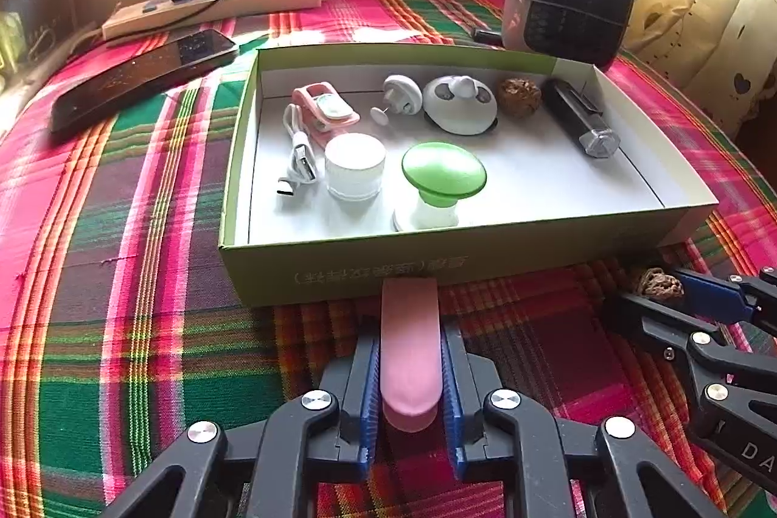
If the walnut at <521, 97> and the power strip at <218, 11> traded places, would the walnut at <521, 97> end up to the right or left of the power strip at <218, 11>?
left
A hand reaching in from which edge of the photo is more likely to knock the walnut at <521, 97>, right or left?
right
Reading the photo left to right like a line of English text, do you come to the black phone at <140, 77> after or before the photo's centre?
before
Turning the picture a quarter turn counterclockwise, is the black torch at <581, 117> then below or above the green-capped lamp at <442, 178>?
above
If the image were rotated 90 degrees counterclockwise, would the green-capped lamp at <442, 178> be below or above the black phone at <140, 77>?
above
